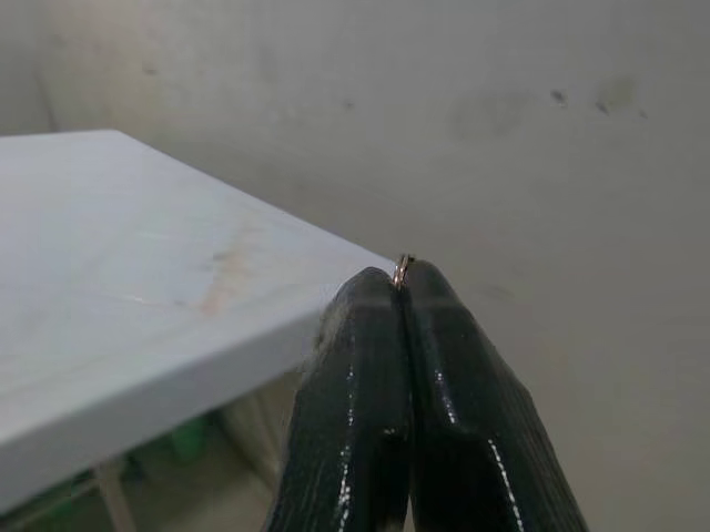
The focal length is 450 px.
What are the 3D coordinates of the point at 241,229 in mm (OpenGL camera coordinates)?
(-108, 29, -426)

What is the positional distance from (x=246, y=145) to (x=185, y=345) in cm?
58.9

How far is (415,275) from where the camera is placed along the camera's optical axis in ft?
0.290

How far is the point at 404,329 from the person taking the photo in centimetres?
7.4

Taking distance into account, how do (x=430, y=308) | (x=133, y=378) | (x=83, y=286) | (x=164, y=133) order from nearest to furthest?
(x=430, y=308) < (x=133, y=378) < (x=83, y=286) < (x=164, y=133)

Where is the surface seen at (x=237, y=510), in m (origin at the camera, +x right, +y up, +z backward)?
(-0.239, -0.504, -0.912)

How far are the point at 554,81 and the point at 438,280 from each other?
1.143 ft

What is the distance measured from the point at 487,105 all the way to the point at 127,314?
345 millimetres

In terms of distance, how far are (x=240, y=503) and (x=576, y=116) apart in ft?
3.054

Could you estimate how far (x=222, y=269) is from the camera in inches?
13.75

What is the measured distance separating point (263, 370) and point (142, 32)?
0.842 metres

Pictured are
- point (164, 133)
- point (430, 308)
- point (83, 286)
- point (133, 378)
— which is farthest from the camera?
point (164, 133)

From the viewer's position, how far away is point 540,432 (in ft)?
0.205

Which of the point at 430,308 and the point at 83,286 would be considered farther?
the point at 83,286

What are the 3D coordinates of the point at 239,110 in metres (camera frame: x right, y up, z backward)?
(-0.201, 0.259, -0.774)

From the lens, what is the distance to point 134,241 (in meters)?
0.398

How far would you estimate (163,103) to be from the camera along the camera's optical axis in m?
0.887

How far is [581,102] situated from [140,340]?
0.360m

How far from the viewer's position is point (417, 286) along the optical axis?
0.274 feet

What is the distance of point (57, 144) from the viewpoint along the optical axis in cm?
80.2

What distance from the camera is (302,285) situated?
1.083ft

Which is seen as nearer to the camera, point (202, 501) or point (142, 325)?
point (142, 325)

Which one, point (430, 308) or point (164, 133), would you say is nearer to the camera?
point (430, 308)
